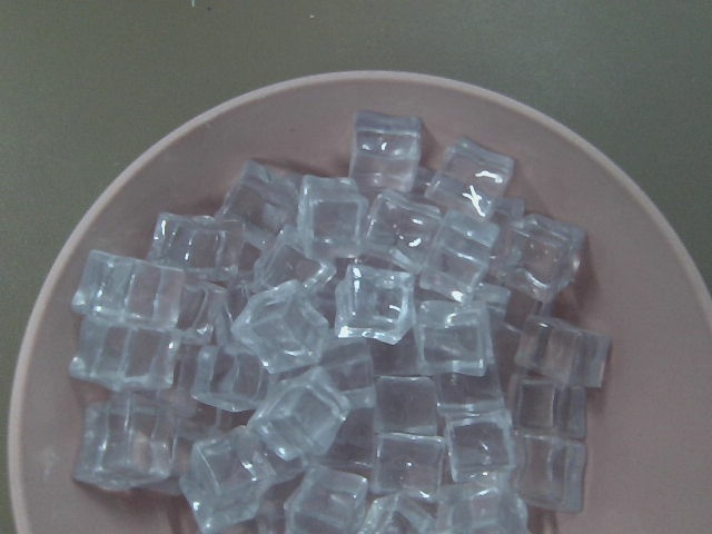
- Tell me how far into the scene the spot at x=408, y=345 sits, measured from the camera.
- 18.3 cm.
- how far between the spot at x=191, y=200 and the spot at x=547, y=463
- 15.7 cm.
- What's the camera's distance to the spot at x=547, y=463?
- 18.5 cm.
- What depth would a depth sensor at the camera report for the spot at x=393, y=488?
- 18.2 cm.
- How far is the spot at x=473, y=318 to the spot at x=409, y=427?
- 4.5 cm.
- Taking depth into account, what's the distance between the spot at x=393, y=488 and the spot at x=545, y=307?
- 8.7 cm.
